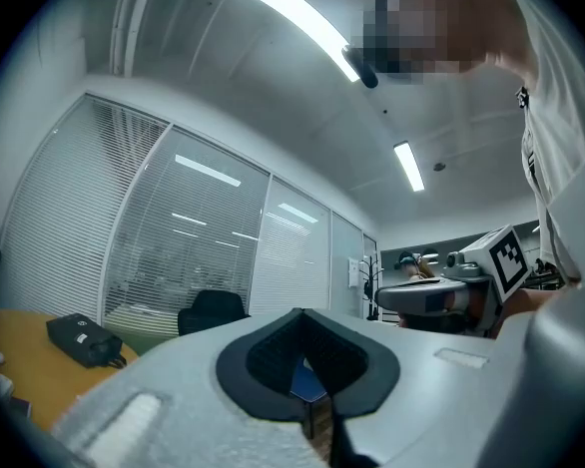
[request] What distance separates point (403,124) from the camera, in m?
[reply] Around 1.738 metres.
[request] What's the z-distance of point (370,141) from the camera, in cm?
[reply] Approximately 214.1 centimetres.
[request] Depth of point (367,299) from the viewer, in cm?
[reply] The camera is 240.4 centimetres from point (367,299).
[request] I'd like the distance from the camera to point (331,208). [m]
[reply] It's about 2.238 metres away.
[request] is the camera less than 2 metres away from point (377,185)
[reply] nope
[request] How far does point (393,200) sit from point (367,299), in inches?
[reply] Approximately 93.4 inches.
